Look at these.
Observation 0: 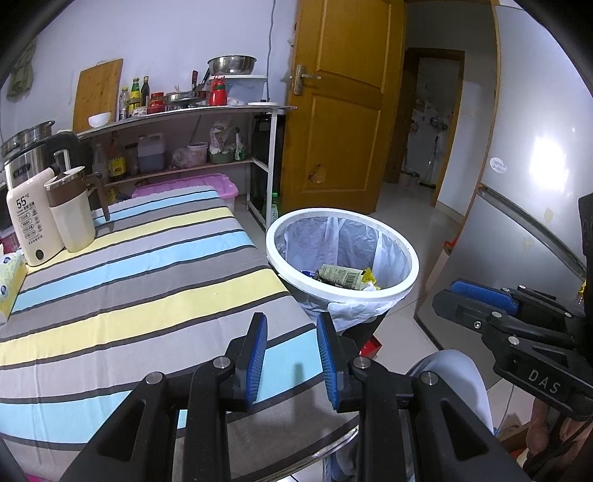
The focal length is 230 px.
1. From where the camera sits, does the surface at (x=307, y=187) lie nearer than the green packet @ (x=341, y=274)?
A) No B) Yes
A)
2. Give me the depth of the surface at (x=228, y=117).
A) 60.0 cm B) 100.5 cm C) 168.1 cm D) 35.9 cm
B)
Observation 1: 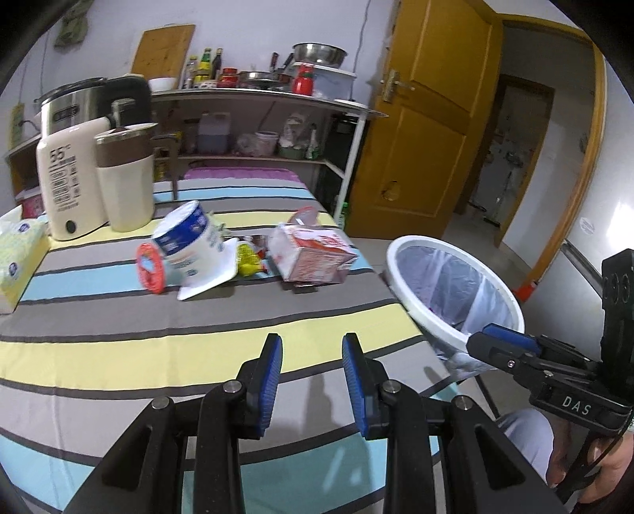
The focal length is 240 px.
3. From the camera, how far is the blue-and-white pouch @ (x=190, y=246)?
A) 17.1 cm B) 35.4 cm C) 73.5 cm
A)
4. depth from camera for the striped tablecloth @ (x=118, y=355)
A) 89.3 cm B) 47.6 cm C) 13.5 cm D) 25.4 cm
C)
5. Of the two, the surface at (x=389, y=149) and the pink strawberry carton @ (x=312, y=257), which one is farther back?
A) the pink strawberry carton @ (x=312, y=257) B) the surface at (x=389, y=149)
B)
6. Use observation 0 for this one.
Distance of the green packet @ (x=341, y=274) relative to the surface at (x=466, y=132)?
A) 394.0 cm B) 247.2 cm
B)
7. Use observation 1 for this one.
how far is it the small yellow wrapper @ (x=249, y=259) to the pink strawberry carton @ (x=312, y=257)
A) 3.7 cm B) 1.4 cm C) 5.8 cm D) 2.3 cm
C)
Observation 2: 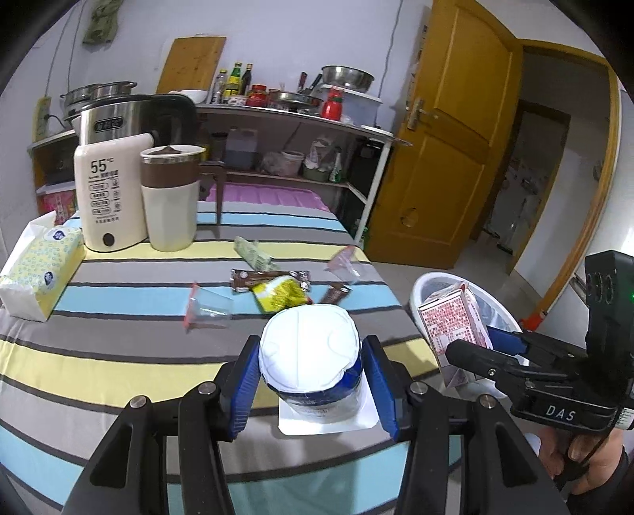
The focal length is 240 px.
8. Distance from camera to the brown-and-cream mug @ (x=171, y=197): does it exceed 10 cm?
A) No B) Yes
B)
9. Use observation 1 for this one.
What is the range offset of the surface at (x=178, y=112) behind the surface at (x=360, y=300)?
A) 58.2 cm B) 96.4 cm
A)
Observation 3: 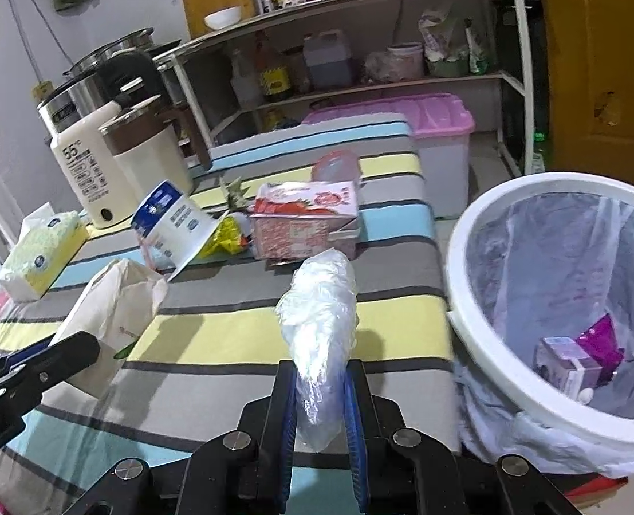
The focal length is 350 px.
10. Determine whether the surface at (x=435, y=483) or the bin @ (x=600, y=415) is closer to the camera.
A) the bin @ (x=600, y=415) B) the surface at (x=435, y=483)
B)
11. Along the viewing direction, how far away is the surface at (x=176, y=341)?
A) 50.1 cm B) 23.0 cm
B)
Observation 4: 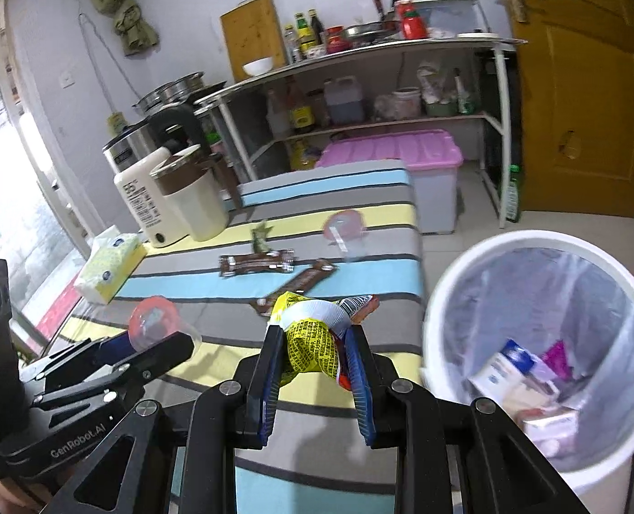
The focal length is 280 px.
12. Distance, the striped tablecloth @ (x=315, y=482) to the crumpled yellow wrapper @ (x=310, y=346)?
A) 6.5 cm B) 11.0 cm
B)
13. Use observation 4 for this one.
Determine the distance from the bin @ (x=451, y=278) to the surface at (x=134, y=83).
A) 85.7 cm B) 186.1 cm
B)
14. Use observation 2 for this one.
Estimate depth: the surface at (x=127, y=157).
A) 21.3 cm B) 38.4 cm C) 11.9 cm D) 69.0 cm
A)
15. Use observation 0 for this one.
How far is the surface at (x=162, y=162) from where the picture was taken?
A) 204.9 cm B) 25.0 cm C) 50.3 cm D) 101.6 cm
D)
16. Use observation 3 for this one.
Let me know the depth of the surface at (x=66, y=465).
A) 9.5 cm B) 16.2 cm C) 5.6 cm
B)
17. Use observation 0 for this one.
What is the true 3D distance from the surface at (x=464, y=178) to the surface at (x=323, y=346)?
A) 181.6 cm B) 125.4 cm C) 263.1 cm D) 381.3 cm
C)
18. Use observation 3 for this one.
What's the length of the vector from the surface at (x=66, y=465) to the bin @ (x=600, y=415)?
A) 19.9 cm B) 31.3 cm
B)
